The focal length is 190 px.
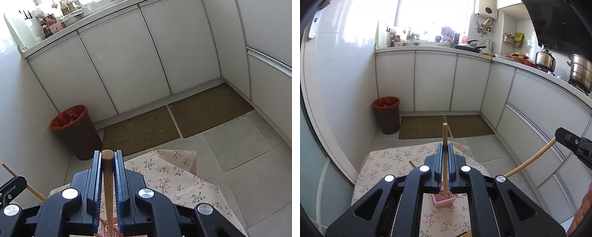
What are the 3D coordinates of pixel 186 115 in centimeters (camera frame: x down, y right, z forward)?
(-1.8, 26.5, 122.3)

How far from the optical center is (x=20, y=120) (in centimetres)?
83.4

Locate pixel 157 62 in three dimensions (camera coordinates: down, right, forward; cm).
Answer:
(-35.3, 8.0, 117.6)

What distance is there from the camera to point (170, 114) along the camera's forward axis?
4.246 ft

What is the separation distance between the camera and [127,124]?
135.7cm

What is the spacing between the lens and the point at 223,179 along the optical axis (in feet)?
2.533

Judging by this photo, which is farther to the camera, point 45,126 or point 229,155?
point 45,126

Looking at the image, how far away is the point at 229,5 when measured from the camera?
2.433 feet

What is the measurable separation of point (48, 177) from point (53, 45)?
0.803 meters

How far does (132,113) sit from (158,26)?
63.9 cm

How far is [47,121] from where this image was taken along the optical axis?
3.582 feet

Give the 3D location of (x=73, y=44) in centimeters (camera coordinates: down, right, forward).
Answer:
(-45.7, -43.0, 102.8)

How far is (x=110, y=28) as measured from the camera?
1015 millimetres

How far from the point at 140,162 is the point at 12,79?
82.3cm

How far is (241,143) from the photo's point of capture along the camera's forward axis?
884 millimetres

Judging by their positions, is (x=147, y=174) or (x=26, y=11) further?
(x=26, y=11)

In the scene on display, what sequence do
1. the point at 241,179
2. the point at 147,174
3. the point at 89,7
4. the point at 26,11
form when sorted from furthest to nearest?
1. the point at 89,7
2. the point at 26,11
3. the point at 241,179
4. the point at 147,174

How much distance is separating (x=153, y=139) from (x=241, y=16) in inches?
32.98

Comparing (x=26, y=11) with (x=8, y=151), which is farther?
(x=26, y=11)

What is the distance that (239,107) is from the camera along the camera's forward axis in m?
1.097

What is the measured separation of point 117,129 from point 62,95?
0.455 metres

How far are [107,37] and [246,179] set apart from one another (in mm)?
1060

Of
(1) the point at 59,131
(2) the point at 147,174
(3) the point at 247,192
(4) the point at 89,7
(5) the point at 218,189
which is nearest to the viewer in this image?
(5) the point at 218,189
